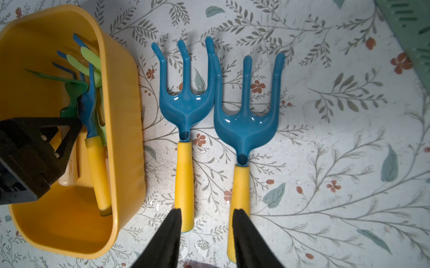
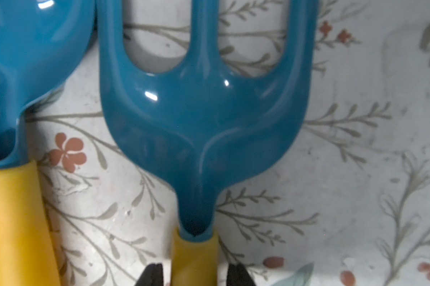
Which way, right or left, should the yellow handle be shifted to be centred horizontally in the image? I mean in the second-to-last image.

right

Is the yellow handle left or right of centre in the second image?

left

